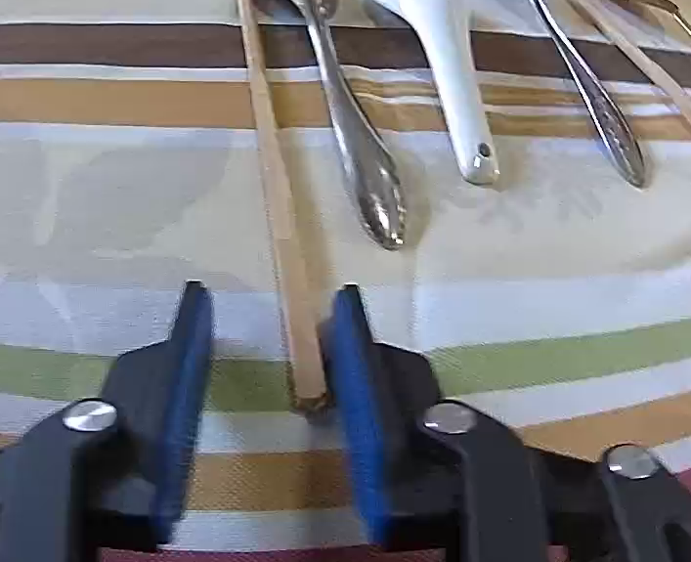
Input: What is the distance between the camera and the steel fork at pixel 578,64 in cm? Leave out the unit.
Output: 22.0
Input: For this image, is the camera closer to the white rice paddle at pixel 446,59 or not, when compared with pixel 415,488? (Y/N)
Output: N
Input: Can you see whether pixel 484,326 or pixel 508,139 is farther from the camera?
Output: pixel 508,139
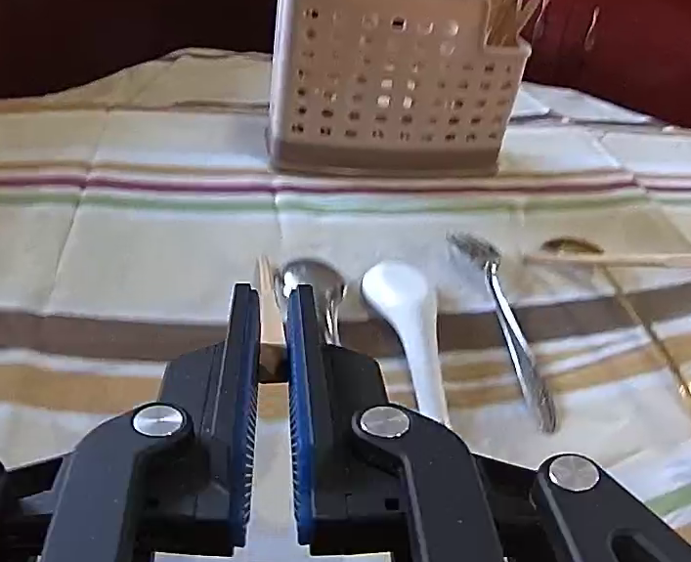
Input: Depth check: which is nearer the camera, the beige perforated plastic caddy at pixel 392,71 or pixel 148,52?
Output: beige perforated plastic caddy at pixel 392,71
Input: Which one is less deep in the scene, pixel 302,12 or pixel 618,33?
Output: pixel 302,12
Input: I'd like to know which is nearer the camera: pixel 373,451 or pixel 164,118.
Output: pixel 373,451
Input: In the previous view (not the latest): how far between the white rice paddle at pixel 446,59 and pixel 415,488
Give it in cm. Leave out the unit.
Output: 15.8
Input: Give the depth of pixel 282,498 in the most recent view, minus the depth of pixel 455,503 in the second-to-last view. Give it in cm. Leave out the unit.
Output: 17.3
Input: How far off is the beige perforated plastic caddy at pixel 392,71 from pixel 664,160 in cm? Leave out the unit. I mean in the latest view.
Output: 33.7
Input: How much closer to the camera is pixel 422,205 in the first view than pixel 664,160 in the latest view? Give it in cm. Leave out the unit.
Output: 38.3
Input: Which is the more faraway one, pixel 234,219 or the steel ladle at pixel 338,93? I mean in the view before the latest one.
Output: steel ladle at pixel 338,93
